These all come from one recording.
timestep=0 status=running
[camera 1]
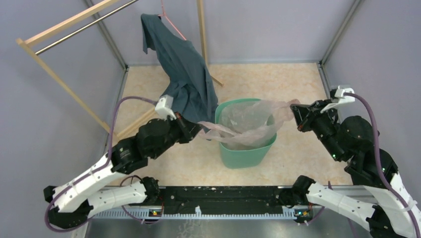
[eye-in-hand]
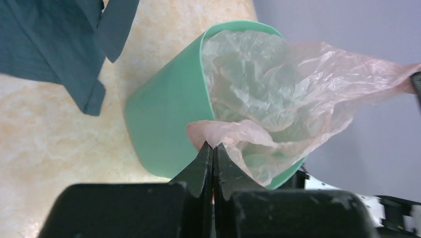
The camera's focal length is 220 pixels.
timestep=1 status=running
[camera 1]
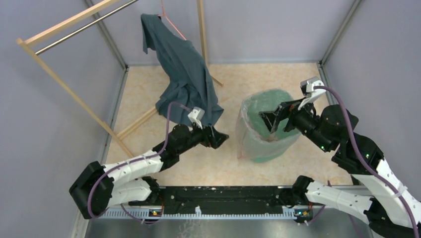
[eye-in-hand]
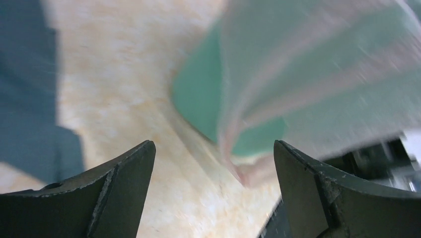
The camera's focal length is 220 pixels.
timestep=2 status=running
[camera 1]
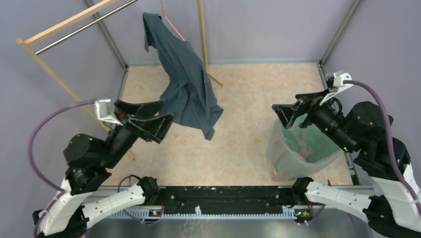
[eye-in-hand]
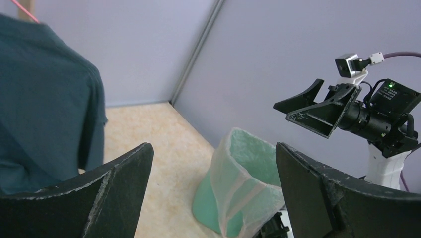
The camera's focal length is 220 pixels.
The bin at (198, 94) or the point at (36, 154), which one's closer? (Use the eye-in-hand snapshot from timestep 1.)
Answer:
point at (36, 154)
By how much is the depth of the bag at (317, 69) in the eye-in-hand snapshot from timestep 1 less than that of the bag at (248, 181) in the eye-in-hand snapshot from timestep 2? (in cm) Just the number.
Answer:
35.8
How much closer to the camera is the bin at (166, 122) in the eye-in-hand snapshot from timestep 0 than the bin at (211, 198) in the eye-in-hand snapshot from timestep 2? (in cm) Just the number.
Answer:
35.5
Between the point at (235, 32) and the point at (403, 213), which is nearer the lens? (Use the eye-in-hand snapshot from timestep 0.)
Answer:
point at (235, 32)
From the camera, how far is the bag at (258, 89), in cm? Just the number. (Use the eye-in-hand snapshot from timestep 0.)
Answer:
26.4
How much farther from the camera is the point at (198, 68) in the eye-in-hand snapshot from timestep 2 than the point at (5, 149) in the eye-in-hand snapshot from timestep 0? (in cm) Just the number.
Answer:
79.0
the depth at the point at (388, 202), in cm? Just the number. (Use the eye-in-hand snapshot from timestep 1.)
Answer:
5.0
